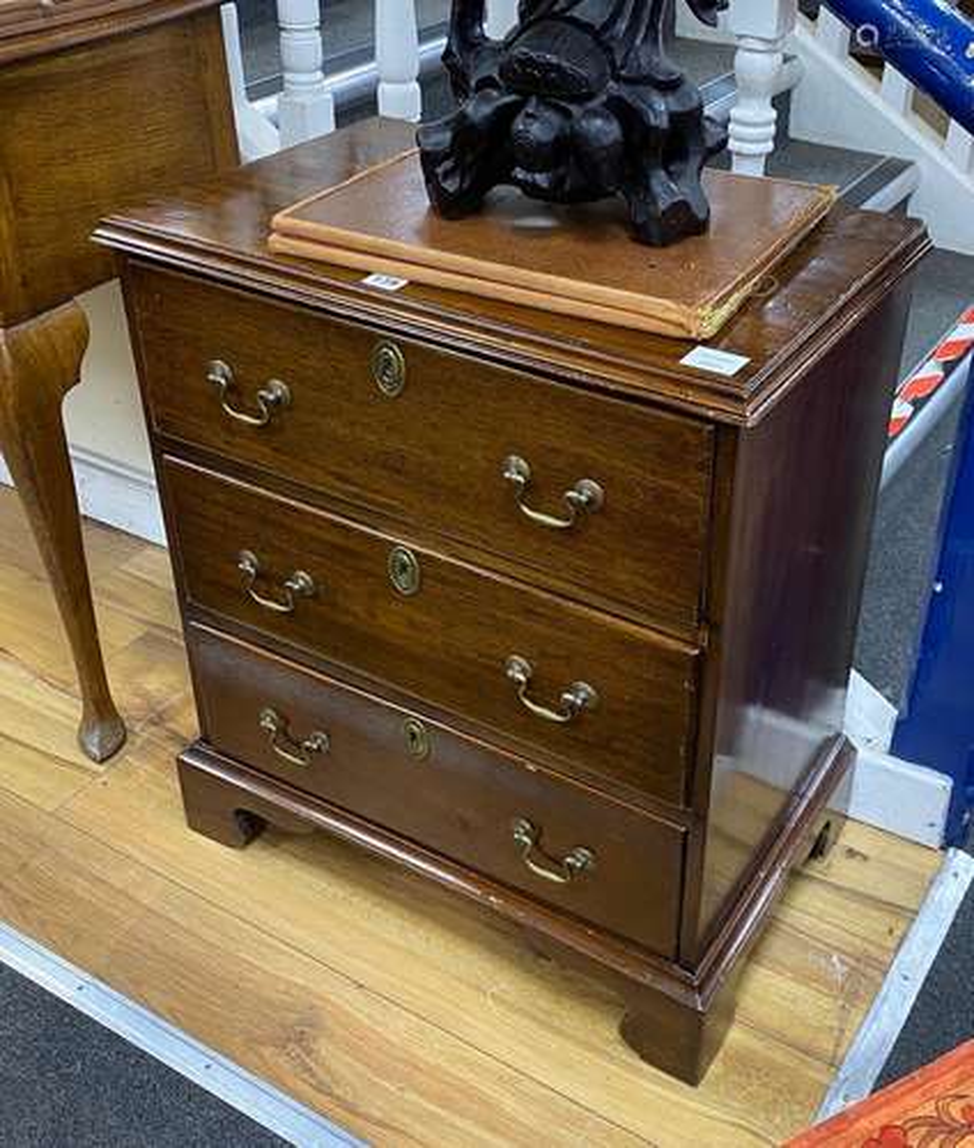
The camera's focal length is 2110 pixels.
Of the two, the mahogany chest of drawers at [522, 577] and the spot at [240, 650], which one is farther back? The spot at [240, 650]
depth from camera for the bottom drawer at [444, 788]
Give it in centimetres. 193.2 cm
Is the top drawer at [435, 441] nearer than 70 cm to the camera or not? No
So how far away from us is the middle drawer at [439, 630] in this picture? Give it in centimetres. 181.8 cm
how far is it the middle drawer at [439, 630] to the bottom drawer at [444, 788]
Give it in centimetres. 18.8 cm
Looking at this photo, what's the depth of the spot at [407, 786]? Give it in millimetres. 1968 mm
